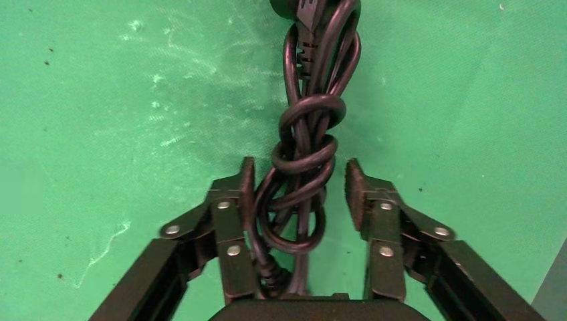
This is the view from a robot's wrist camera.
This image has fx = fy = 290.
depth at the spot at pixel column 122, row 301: 7.9 cm
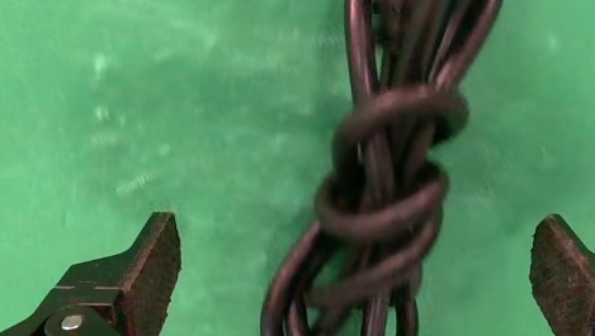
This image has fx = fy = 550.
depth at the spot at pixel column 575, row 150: 17.0 cm
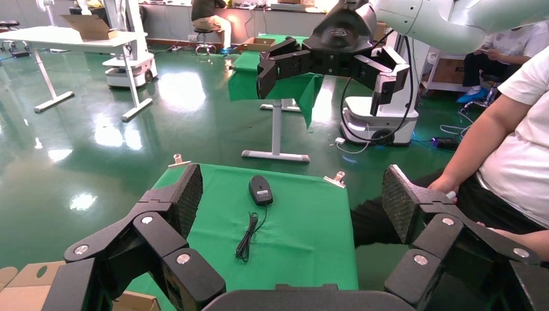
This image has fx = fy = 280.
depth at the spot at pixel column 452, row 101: 332.0 cm
